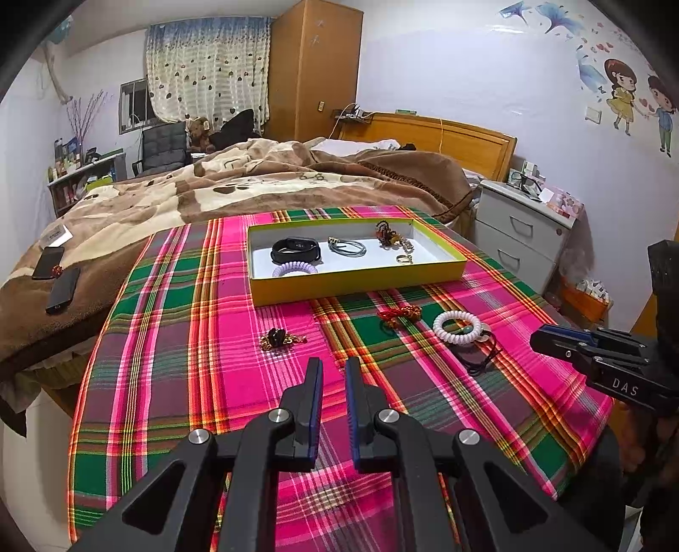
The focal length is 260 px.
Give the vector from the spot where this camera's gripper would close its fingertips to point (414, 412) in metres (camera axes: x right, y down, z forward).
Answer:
(0.060, 0.054, 0.050)

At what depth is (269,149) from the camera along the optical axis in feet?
4.187

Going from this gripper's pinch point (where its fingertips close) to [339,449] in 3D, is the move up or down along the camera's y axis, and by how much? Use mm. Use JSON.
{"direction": "down", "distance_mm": 69}

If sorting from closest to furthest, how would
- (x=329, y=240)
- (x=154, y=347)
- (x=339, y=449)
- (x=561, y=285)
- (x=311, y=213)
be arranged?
(x=339, y=449) < (x=154, y=347) < (x=329, y=240) < (x=311, y=213) < (x=561, y=285)

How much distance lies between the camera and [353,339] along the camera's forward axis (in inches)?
9.46

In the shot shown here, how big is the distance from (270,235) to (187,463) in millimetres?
355

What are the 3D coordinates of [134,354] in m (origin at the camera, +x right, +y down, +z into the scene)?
(-0.194, 0.056, 0.191)

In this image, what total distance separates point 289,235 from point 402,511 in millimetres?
378

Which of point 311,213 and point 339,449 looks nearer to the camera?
point 339,449

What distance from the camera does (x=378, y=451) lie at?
6.6 cm

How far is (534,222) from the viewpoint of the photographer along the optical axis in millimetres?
718

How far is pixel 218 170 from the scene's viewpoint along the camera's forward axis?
3.570 feet

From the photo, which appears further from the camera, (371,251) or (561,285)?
(561,285)

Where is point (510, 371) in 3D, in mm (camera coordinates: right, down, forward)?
(176, 76, 214)

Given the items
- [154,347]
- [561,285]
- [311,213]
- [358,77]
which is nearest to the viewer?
[154,347]

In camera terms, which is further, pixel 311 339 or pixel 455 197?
pixel 455 197

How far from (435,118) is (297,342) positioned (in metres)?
1.656

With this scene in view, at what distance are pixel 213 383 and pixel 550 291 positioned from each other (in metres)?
1.264

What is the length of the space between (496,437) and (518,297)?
0.251 meters

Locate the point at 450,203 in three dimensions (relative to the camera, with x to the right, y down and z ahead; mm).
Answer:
(428, -351, 869)

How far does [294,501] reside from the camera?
0.398ft

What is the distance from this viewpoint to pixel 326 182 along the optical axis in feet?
3.220

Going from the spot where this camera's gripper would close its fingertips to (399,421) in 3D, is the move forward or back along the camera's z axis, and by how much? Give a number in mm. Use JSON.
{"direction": "back", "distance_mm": 57}

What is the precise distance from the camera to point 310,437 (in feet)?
0.231

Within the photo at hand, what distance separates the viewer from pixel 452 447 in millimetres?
63

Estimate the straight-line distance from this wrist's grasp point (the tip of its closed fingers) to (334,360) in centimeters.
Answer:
9.1
